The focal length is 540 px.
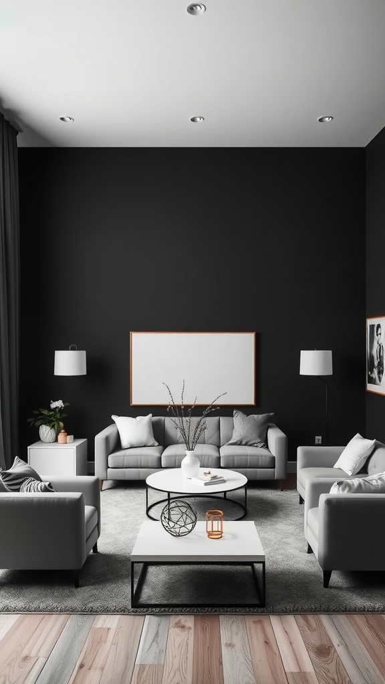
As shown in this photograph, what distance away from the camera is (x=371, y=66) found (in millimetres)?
4617

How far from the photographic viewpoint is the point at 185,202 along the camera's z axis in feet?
21.9

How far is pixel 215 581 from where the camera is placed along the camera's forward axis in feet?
11.7

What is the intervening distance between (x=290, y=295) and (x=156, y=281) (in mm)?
1658

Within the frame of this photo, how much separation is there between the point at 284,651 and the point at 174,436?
363 cm

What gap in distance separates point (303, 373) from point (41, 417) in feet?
10.1

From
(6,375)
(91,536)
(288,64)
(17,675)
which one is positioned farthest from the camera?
(6,375)

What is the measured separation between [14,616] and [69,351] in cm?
330

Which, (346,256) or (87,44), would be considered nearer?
(87,44)

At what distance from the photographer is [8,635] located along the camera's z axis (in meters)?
2.95

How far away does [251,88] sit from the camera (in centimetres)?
503

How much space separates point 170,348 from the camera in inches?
261

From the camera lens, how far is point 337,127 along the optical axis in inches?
237

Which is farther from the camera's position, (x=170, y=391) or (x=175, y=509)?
(x=170, y=391)

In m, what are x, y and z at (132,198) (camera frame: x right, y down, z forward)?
(-0.75, -1.77, 6.68)

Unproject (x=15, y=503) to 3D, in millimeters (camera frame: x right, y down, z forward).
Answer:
(-1106, 1014, 3385)

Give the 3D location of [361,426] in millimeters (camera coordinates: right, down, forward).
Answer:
(2082, 1039, 6648)

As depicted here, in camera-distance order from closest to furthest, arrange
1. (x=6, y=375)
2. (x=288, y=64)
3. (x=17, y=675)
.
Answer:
(x=17, y=675) < (x=288, y=64) < (x=6, y=375)

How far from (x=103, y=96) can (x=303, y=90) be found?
6.23 feet

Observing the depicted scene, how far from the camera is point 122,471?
5.70 meters

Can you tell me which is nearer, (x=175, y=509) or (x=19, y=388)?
(x=175, y=509)

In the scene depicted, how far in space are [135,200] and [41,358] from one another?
227 cm

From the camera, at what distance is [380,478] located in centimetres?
367
